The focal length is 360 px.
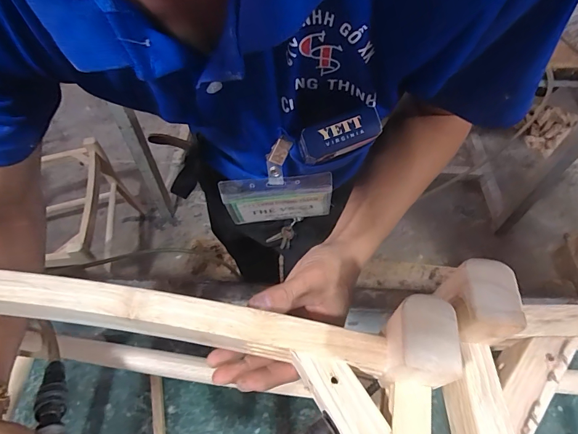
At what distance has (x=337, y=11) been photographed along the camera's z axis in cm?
19.5

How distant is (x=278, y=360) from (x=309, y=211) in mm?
157

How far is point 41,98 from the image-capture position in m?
0.30

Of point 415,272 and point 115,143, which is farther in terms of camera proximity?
point 115,143

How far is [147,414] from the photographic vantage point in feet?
1.90

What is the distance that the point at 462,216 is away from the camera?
5.717 ft

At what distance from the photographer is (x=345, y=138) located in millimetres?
243

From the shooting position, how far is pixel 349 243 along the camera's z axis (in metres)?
0.32

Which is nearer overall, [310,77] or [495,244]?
[310,77]

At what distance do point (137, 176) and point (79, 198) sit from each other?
2.152 feet

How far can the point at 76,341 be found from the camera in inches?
15.72

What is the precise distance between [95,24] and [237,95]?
0.09 meters

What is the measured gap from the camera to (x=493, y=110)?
0.27m

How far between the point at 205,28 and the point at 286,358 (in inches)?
8.73

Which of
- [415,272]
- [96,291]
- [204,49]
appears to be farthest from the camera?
[415,272]

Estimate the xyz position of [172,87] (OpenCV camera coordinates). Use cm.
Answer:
(-8.1, -9.0, 25.0)

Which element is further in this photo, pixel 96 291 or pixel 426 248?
pixel 426 248

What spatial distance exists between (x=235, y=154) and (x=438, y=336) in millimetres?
301

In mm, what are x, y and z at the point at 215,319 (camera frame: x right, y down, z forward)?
(-49, 68, 240)

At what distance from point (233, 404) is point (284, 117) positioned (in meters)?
0.51

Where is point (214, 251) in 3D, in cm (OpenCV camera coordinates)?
(-28.7, 13.2, 139.5)

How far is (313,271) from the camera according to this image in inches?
10.86

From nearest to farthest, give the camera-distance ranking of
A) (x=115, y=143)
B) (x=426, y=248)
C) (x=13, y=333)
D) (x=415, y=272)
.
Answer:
(x=13, y=333)
(x=415, y=272)
(x=426, y=248)
(x=115, y=143)
